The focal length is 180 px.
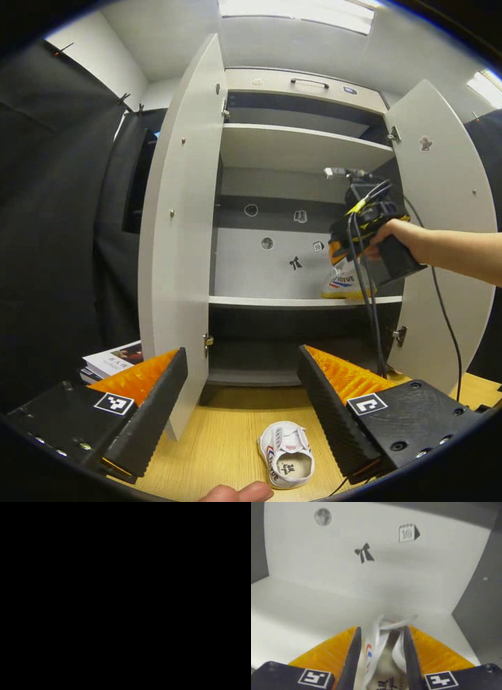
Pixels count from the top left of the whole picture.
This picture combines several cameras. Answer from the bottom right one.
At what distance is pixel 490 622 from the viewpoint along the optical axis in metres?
0.239

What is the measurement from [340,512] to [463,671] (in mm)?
328

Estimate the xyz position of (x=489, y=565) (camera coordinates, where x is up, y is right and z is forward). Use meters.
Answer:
(0.053, 0.209, 0.265)

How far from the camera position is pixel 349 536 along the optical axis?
0.315 meters

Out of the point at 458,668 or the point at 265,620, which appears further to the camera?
the point at 265,620

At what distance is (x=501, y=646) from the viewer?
194mm

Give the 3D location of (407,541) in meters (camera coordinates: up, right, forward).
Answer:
(0.115, 0.058, 0.307)

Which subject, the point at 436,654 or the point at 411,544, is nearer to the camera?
the point at 436,654

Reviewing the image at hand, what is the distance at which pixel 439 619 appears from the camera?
0.381 meters

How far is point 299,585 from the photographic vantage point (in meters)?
0.407

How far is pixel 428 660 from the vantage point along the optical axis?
95mm

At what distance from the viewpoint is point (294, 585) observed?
40.2 cm

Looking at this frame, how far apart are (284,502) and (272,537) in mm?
99

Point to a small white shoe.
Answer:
(385, 682)

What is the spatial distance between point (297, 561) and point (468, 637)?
1.365ft

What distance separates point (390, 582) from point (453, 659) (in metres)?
0.290

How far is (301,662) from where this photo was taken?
3.37 inches

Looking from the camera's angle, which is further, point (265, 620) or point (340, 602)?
point (340, 602)
